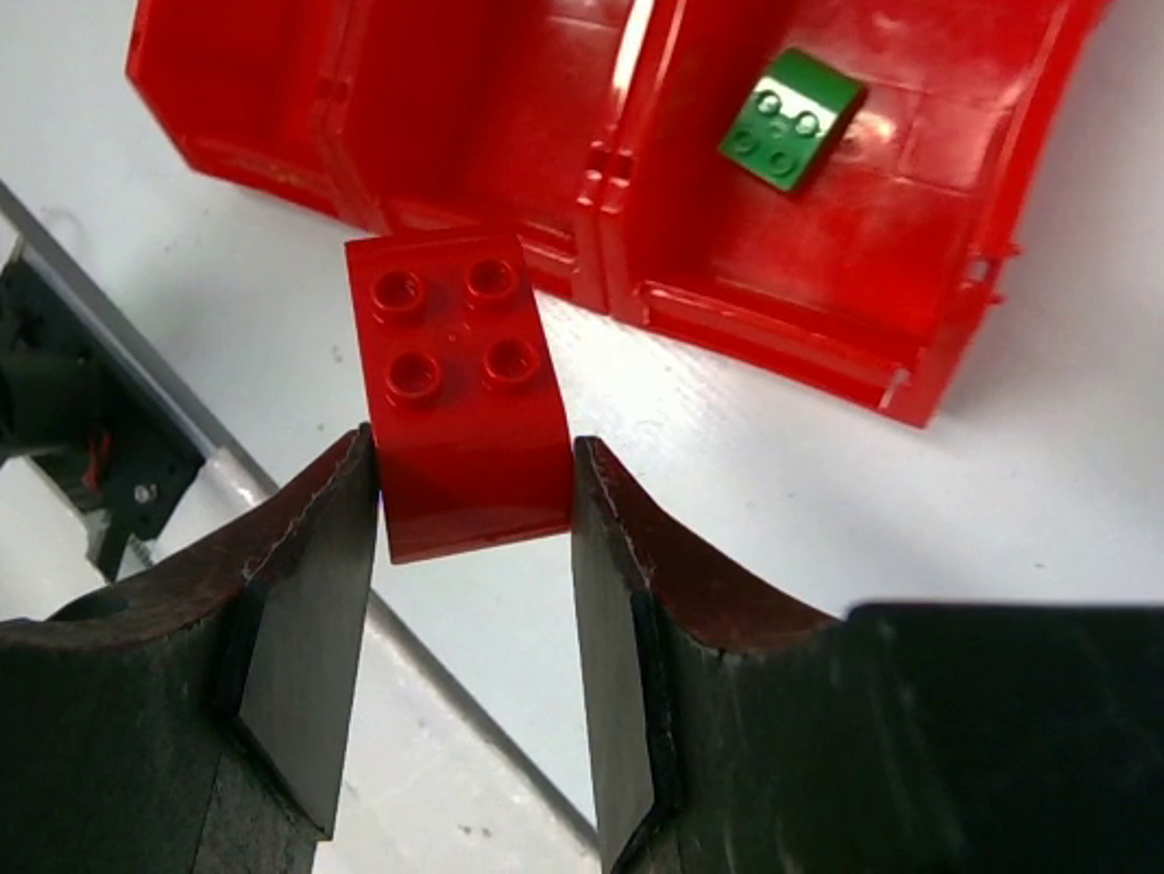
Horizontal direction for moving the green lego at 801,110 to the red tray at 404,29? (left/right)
left

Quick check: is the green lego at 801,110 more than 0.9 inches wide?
yes

